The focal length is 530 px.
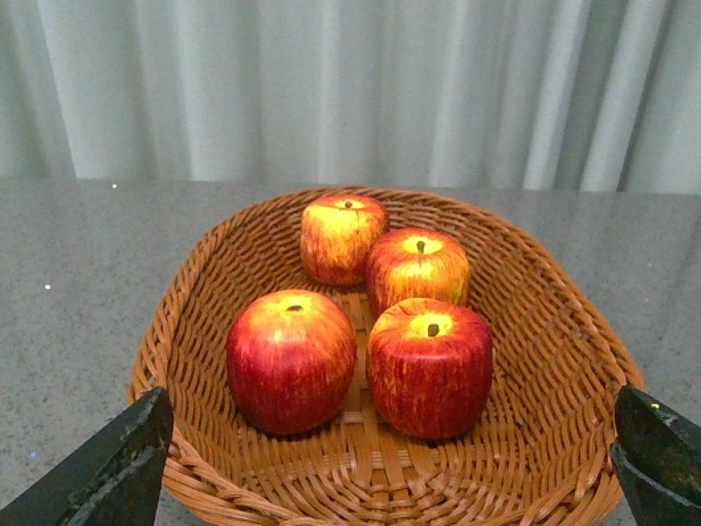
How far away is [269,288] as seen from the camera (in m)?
0.407

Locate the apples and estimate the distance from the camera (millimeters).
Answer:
(430, 363), 247 millimeters

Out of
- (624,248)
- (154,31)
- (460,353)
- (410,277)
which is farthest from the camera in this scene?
(154,31)

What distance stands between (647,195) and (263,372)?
60.1cm

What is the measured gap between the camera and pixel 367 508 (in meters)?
0.235

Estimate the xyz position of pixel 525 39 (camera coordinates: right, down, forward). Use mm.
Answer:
(204, -261, 630)

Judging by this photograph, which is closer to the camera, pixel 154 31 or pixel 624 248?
pixel 624 248

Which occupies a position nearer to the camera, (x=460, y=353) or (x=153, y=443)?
(x=153, y=443)

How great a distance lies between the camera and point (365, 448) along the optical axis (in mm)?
266

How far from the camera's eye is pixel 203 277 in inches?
13.05

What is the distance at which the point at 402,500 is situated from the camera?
9.38 inches

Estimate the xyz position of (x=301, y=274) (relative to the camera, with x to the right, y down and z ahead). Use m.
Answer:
(-0.040, 0.010, 0.429)

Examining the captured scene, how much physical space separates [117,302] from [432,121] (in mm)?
431

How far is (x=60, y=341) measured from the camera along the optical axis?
0.365 meters

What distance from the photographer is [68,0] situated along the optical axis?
0.585m

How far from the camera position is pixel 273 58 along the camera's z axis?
0.649 metres

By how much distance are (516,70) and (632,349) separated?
0.398 metres

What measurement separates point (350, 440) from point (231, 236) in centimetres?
18.2
